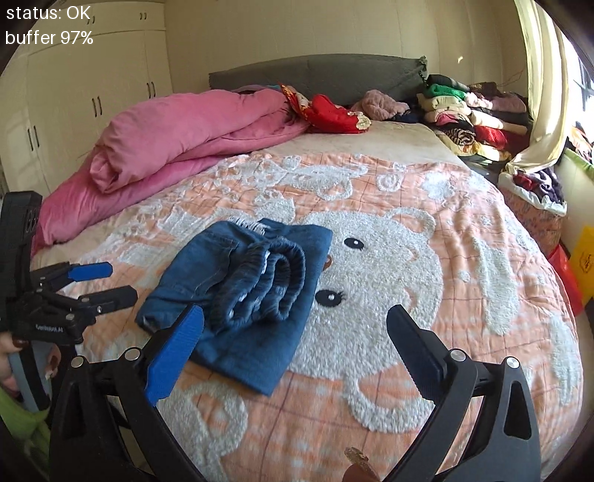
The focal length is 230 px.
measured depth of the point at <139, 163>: 18.6 in.
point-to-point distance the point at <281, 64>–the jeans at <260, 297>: 88.8 in.
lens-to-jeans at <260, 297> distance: 8.4 in.
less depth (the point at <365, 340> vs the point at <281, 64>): The point at <365, 340>.
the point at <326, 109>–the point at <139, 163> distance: 34.7 in.
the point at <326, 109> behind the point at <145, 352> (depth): 35.9 in.
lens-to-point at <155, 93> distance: 75.9 in.
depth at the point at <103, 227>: 19.2 in.
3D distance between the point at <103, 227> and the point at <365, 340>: 27.7 in.
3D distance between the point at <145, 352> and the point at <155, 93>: 122.2 in.
